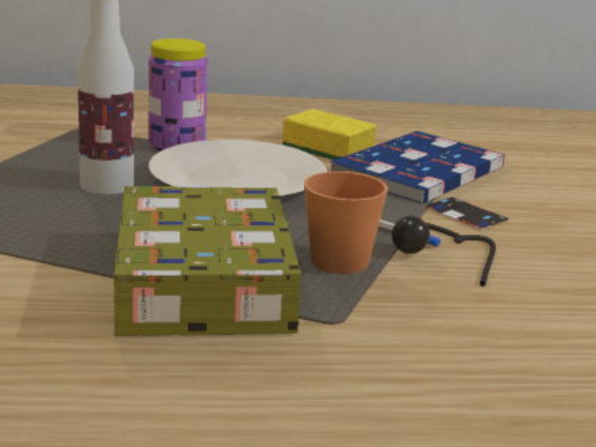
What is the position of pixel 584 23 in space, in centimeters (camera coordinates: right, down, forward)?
(47.4, -33.1, 162.5)

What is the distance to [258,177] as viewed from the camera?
1.212 metres

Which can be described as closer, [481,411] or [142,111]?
[481,411]

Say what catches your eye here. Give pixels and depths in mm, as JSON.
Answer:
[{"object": "cup", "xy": [342, 219], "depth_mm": 946}, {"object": "sponge", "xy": [327, 134], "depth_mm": 1303}, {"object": "box", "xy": [204, 264], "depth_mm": 847}, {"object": "plate", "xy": [235, 165], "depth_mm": 1249}]

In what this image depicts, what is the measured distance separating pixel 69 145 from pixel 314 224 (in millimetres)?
462

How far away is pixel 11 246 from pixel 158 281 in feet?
0.788

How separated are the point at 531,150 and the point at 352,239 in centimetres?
53.9

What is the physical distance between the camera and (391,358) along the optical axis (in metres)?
0.833

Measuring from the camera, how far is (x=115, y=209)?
110.1 cm

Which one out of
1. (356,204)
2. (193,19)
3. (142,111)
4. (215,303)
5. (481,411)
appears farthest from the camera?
(193,19)

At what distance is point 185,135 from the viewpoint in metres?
1.279

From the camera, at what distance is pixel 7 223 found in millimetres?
1051

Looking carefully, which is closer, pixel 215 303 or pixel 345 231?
pixel 215 303

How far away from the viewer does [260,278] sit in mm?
836

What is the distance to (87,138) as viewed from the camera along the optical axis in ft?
3.688

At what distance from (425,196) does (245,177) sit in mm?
217

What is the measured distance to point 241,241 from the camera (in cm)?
89.6

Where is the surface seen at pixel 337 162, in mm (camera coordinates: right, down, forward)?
(49, -75, 1240)
